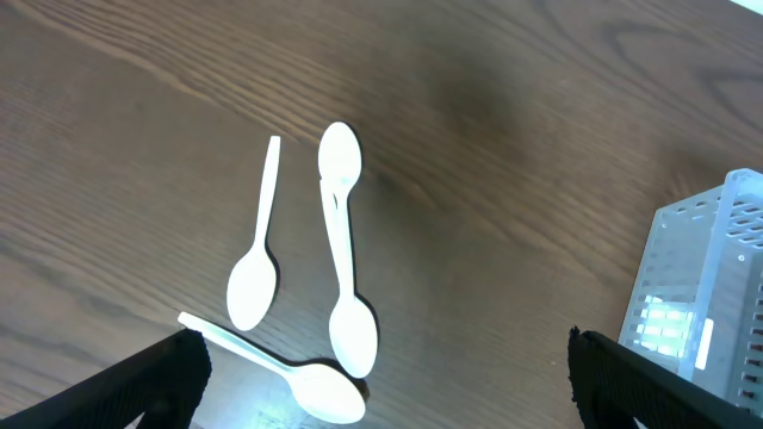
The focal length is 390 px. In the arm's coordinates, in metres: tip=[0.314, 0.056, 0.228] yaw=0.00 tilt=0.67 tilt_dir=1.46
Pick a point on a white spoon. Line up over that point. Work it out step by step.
White spoon: at (253, 279)
Where the gripper would land: (357, 313)
Gap right in the picture ≈ -0.088 m
Gap up in the picture ≈ 0.027 m
Picture right, in the arm's axes = (cos(yaw), sin(yaw)) = (cos(0.00), sin(0.00)) = (1.000, 0.000)
Picture up, in the arm's axes = (-sin(yaw), cos(yaw)) = (0.000, 1.000)
Move = gap right × picture right + gap up × picture up = -0.088 × (1.000, 0.000) + 0.027 × (0.000, 1.000) = (-0.088, 0.027) m
Target = tip + move = (0.314, 0.056) + (-0.088, 0.027) = (0.226, 0.083) m
Length of the move = √((-0.088)² + 0.027²) = 0.092 m
Lined up before the move (within 0.02 m)? 0.092 ≥ 0.02, so no
